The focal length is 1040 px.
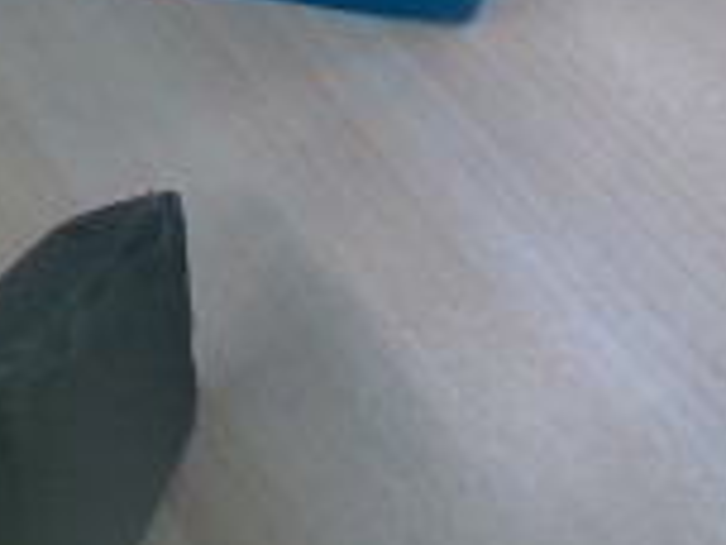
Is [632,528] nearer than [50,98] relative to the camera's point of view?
Yes

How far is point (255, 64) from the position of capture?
0.128 meters

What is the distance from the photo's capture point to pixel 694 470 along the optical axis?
0.331 ft

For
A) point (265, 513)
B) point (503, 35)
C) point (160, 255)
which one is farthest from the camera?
point (503, 35)

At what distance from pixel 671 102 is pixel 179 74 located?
0.060m

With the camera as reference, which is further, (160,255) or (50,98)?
(50,98)

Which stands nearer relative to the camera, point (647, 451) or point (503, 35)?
point (647, 451)

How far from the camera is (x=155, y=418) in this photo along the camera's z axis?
86 millimetres

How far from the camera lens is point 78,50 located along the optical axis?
13.2cm

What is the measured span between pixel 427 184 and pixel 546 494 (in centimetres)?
3.7

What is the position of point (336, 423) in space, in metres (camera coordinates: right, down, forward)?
(-0.002, 0.015, 0.108)

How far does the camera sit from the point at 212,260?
11.7 centimetres

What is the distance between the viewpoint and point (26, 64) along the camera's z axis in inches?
5.21

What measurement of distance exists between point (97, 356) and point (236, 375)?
0.039m

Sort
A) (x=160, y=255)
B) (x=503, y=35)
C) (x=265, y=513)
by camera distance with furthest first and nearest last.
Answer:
(x=503, y=35) → (x=265, y=513) → (x=160, y=255)

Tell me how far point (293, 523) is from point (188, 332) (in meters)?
0.024

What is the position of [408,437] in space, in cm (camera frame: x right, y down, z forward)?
(0.5, 1.6, 10.6)

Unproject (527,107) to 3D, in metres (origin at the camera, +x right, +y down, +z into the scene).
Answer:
(0.020, -0.020, 0.121)

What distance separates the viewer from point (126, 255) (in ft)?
0.262

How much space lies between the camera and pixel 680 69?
121 millimetres

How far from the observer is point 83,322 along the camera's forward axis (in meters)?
0.071

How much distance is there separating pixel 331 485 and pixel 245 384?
0.014 metres
